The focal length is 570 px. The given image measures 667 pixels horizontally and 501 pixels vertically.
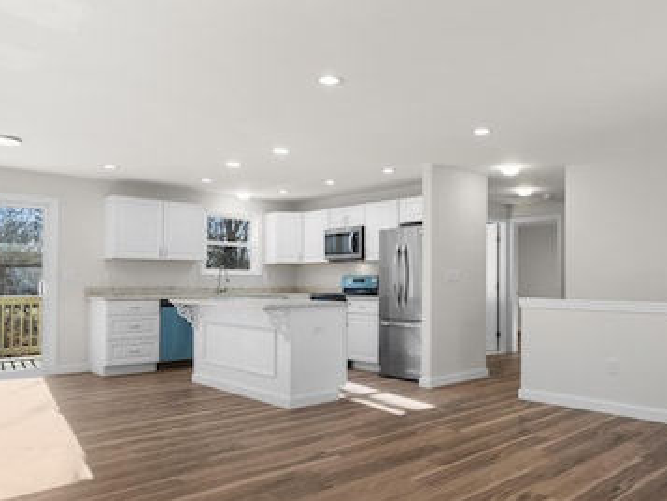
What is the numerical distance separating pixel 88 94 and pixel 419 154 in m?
2.90

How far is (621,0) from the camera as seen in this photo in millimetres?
2502

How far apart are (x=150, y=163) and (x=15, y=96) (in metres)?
2.24

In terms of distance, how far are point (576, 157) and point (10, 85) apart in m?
4.81

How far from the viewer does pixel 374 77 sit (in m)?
3.57

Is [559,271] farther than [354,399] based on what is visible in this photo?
Yes

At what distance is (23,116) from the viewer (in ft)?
15.5

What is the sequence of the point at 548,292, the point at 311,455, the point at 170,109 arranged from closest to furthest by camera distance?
1. the point at 311,455
2. the point at 170,109
3. the point at 548,292

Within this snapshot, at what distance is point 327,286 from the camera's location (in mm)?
8748

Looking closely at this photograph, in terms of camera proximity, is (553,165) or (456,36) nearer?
(456,36)

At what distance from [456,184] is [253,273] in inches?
151

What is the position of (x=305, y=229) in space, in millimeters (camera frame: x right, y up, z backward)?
(-374, 307, -8633)

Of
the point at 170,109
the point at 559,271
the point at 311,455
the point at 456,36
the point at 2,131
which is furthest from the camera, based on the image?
the point at 559,271

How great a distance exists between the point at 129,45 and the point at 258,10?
0.88 meters

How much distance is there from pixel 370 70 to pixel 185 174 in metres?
4.16

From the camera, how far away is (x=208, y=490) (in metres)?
3.09

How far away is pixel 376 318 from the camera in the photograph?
703 centimetres

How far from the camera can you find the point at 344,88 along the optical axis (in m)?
3.80

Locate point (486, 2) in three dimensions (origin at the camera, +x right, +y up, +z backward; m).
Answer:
(0.71, 1.13, -2.59)

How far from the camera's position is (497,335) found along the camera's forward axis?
8527 mm

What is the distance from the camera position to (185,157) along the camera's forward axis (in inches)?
241

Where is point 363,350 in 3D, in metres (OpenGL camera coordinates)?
(0.41, -1.28, -7.17)

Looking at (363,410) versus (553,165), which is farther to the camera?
(553,165)
